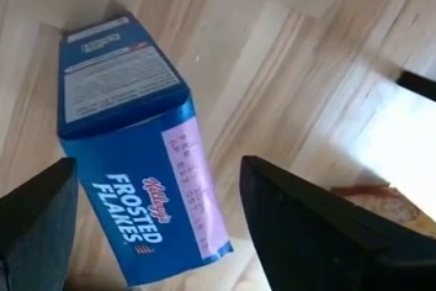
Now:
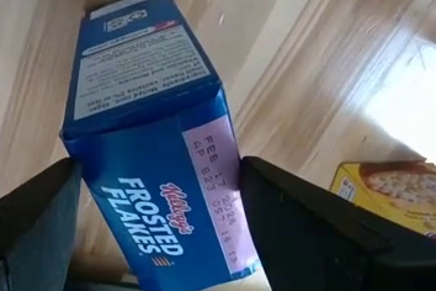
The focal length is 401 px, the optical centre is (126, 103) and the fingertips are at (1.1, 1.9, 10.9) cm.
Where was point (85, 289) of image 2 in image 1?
out of view
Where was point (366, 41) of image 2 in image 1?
[328, 77]
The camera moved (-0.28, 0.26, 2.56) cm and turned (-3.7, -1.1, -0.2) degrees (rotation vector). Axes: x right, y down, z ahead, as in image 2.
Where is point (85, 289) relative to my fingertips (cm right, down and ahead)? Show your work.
Same point in image 1: out of view, so can't triangulate
Depth ≈ 27.9 cm
Right of the camera = (x - centre x) · depth / focal length = (85 - 126) · 27.9 / 401 = -2.9 cm
Down from the camera = (y - centre y) · depth / focal length = (289 - 103) · 27.9 / 401 = 12.9 cm
From the fingertips = (right, down, depth) - fingertips = (-2.9, 12.9, 27.9) - (1.1, 1.9, 10.9) = (-4.0, 11.0, 17.0) cm
If I closed now, would that point be between the fingertips? no
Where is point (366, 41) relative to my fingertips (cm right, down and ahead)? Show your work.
Same point in image 1: (328, 77)
Lens distortion: small
Without the rotation = (328, 77) rotated by (3.7, 1.1, 0.2) degrees = (339, 51)
Shift in x = 339 - 366 = -27 px
Pixels from centre = 339 - 126 = 213 px
Depth = (focal length · move right - pixels from centre · move ahead) / shift = (401 · (-0.28) - 213 · 2.56) / (-27) = (-112.28 - 545.28) / (-27) = -657.56 / (-27) = 24.4 cm
Right of the camera ≈ 14.8 cm
Down from the camera ≈ -3.8 cm
From the fingertips = (right, down, depth) - fingertips = (14.8, -3.8, 24.4) - (1.1, 1.9, 10.9) = (13.7, -5.7, 13.5) cm
If I closed now, would that point be between the fingertips? no
